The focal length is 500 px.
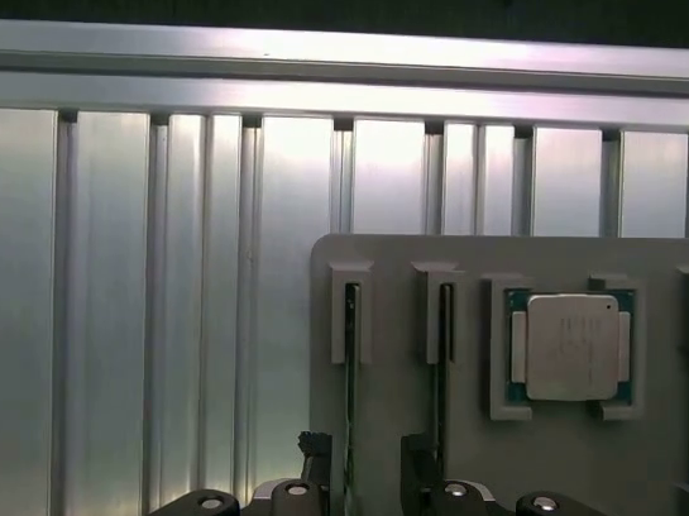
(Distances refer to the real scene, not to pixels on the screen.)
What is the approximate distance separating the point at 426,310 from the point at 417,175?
0.208ft

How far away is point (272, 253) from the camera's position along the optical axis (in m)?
0.215

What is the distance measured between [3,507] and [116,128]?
6.78 inches

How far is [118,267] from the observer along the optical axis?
215 mm

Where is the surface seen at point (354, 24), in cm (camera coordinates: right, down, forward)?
(2.2, -49.9, 106.5)

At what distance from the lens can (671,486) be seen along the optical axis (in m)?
0.214

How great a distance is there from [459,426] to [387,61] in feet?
0.527

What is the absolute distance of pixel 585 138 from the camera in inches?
8.71

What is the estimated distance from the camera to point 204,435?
216mm

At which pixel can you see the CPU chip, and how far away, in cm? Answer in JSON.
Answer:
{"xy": [569, 348], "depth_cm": 19.9}

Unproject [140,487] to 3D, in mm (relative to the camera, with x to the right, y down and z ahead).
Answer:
(-88, 99, 212)

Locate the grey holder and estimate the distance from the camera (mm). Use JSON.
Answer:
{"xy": [390, 385], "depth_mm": 209}

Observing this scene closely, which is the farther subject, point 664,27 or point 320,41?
point 664,27

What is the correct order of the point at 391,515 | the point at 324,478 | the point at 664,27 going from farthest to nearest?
the point at 664,27, the point at 391,515, the point at 324,478

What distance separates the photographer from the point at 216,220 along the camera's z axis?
216 mm

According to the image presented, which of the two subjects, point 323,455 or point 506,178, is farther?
point 506,178

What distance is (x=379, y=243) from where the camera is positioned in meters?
0.212

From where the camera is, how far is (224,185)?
0.217m

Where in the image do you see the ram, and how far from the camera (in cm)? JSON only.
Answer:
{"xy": [352, 334], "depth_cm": 18.7}

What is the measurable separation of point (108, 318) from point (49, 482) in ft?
0.247
